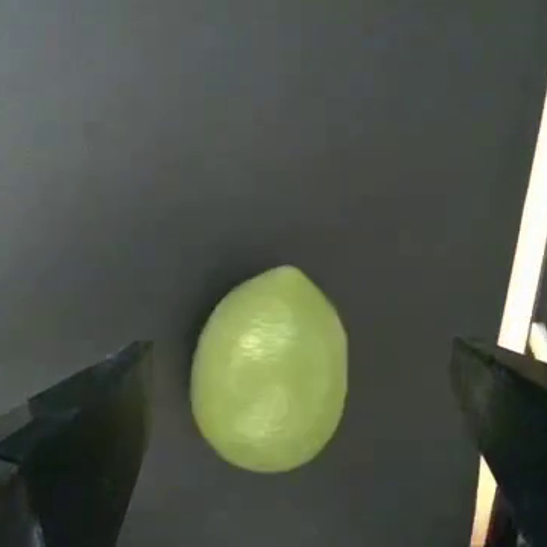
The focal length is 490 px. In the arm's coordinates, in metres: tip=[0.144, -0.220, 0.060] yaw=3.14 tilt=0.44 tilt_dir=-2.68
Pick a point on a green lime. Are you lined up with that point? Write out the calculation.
Green lime: at (271, 354)
Spot straight below the gripper: (249, 330)
Error right in the image ≈ 0.005 m
Error up in the image ≈ -0.007 m
Image right, in the arm's axes = (cos(yaw), sin(yaw)) = (cos(3.14), sin(3.14)) = (-1.000, 0.002)
Image up, in the arm's axes = (-sin(yaw), cos(yaw)) = (-0.002, -1.000)
Move = error right · image right + error up · image up = 0.005 · (-1.000, 0.002) + (-0.007) · (-0.002, -1.000) = (-0.005, 0.007) m
Target = tip + move = (0.144, -0.220) + (-0.005, 0.007) = (0.139, -0.213) m
Length of the move = √((-0.005)² + 0.007²) = 0.009 m
Lined up (within 0.02 m)? 0.009 < 0.02, so yes
